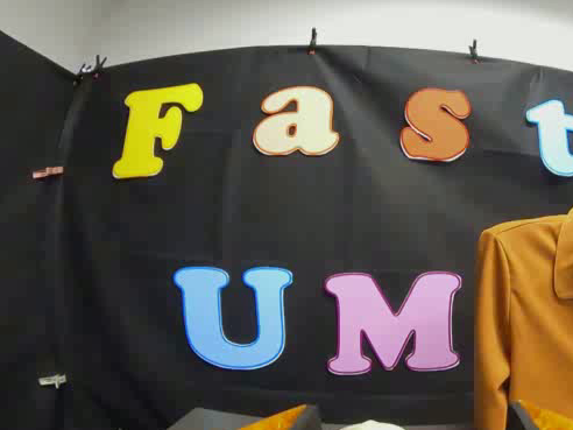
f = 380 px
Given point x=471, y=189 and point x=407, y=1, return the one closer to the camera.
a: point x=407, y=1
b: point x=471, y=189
b: point x=471, y=189
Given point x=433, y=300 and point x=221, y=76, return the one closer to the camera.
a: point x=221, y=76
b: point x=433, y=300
b: point x=433, y=300
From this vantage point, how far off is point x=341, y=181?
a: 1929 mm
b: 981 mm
b: 981 mm
